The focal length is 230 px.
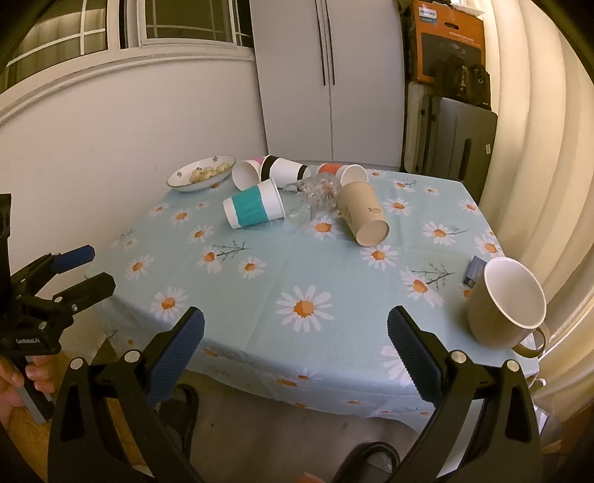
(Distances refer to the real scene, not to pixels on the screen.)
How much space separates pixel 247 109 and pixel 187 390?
158.6 cm

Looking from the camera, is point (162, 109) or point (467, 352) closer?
point (467, 352)

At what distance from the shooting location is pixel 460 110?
0.69m

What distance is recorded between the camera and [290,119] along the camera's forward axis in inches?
57.73

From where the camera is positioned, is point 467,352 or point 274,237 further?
point 274,237

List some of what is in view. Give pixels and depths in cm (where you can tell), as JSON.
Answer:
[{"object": "black-banded cup", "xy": [283, 170], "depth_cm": 44.7}, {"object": "orange cup", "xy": [343, 171], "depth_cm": 37.7}, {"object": "tan mug", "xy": [506, 303]}, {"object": "teal-banded cup", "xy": [254, 206], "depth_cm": 35.5}, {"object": "clear glass", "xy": [316, 193]}, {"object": "tan cup", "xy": [364, 219], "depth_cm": 29.7}]

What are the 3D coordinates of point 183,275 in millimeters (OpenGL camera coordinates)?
(-168, -42, -316)

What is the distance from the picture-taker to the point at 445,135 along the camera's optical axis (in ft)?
2.62

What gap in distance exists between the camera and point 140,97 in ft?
1.91

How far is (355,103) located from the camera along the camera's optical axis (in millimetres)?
1266

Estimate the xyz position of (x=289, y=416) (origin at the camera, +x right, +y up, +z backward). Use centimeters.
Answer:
(-1.3, -43.6, -47.2)

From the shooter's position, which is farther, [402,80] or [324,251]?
[402,80]

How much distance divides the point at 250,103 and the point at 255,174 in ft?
4.11

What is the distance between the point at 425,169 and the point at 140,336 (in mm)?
1352

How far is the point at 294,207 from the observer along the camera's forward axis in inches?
16.88

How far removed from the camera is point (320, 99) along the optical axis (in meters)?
1.31

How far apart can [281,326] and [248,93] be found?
5.204 ft

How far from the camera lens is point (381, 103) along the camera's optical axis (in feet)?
3.98
